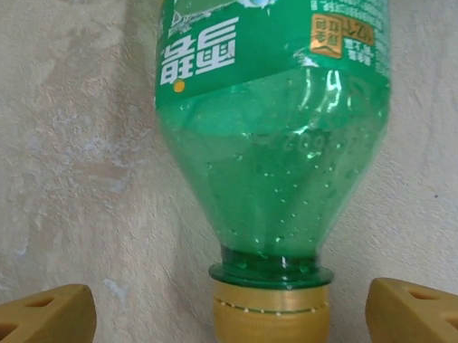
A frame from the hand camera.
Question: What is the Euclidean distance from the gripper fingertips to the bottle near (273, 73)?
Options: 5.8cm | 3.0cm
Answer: 5.8cm

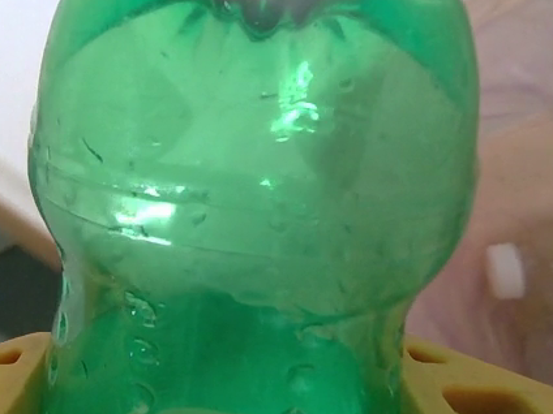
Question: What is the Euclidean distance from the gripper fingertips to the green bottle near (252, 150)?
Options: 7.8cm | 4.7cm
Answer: 4.7cm

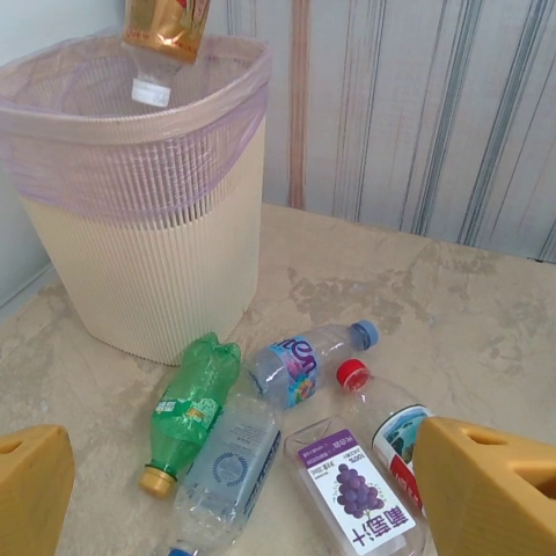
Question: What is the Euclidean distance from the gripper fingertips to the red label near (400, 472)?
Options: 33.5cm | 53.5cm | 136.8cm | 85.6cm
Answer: 33.5cm

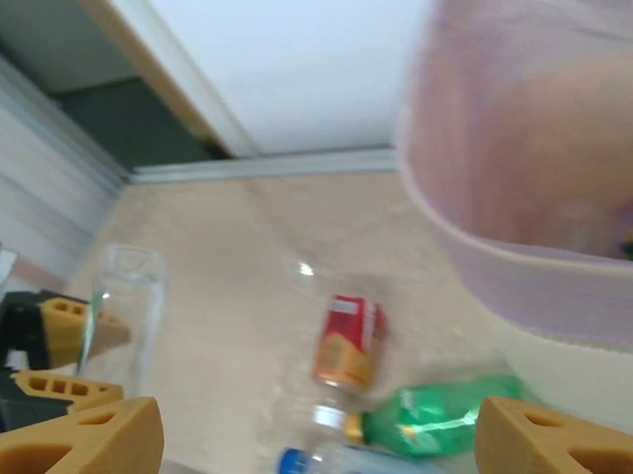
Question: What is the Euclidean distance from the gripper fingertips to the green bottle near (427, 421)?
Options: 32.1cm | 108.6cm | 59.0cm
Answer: 32.1cm

